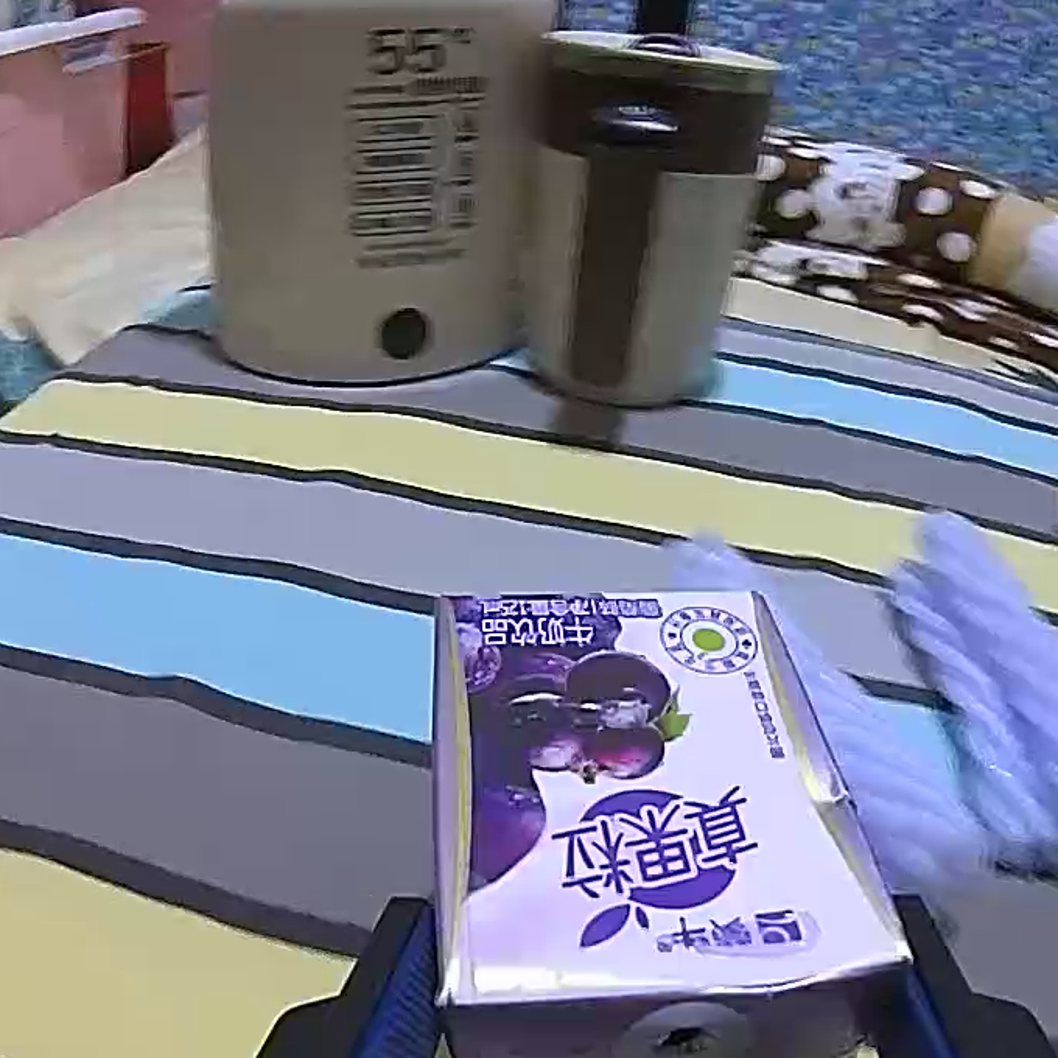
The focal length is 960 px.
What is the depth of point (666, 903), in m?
0.100
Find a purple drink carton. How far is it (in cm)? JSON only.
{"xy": [666, 921], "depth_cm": 9.8}
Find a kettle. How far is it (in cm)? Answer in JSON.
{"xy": [372, 114], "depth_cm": 27.3}
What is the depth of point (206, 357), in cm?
34.3
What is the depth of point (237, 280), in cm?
31.9
